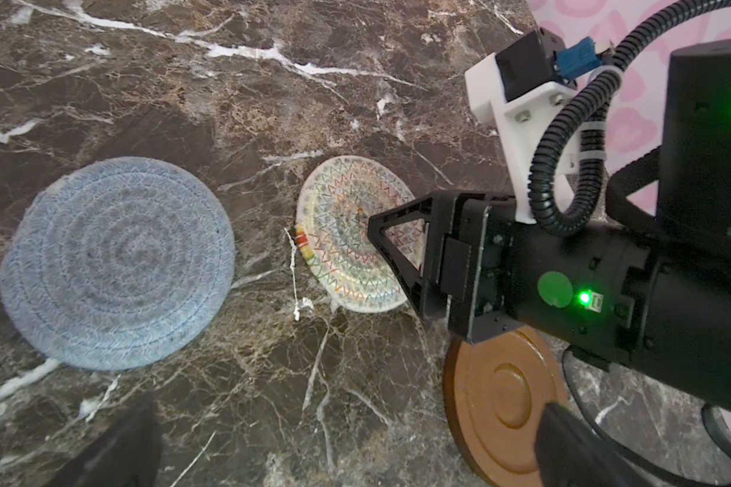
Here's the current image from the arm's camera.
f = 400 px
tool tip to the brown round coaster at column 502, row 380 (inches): 9.4
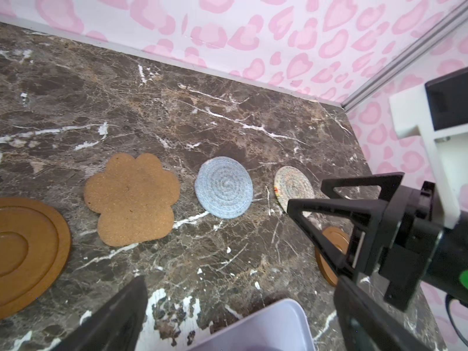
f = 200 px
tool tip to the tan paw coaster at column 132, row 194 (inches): 9.0
